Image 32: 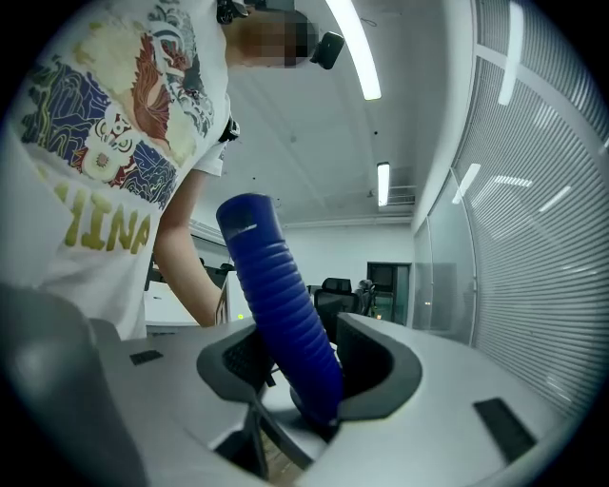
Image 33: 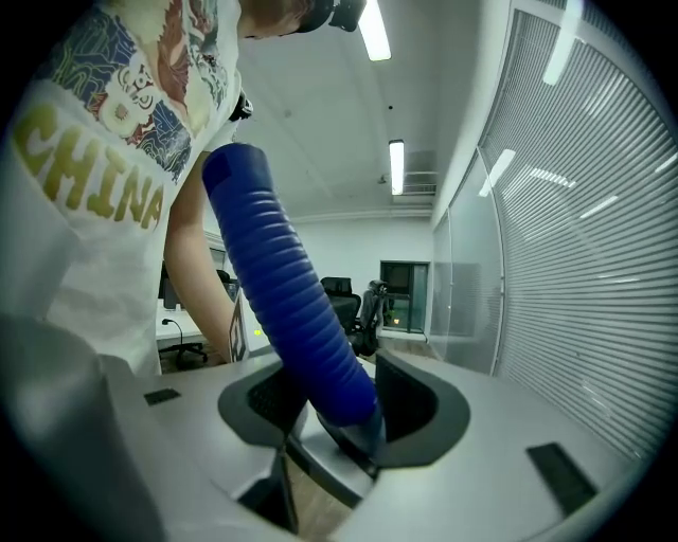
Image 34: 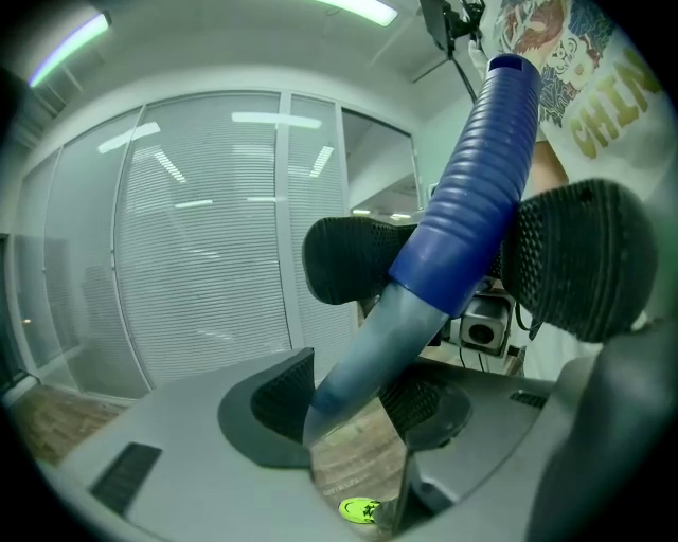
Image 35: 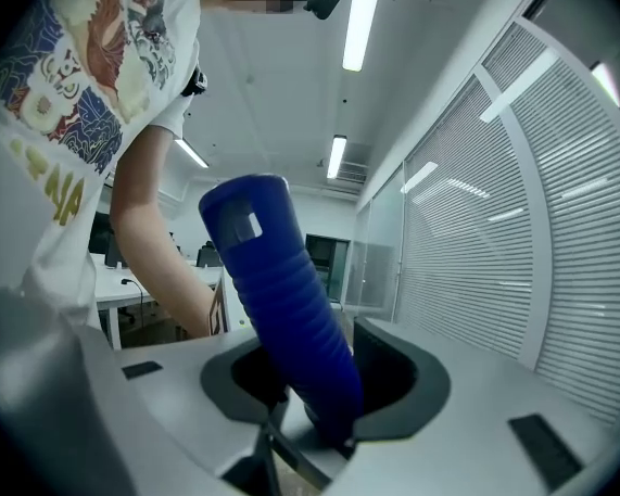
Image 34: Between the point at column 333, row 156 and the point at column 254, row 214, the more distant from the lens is the point at column 333, row 156.
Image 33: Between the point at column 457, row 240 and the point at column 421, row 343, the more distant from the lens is the point at column 421, row 343.
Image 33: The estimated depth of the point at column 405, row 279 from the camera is 13.3 ft.
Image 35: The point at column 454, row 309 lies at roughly 2.6 ft from the camera.
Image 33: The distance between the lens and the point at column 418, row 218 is 12.8 ft.
